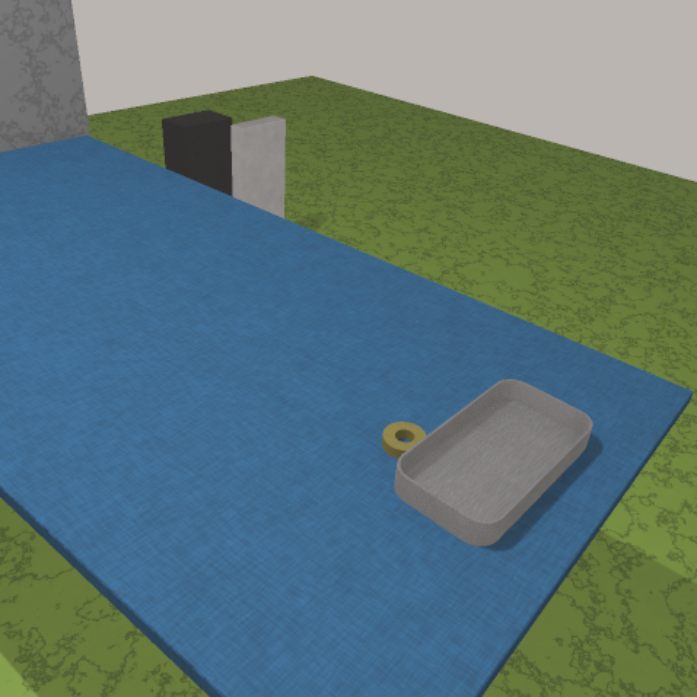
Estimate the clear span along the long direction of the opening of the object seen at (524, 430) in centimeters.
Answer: 33
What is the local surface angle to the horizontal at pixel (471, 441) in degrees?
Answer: 0
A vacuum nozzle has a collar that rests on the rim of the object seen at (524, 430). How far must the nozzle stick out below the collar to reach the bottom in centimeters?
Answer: 4
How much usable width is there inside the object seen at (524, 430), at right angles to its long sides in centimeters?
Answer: 17
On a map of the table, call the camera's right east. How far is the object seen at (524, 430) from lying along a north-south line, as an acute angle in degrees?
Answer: 40
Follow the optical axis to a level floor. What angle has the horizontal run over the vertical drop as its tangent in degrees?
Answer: 57
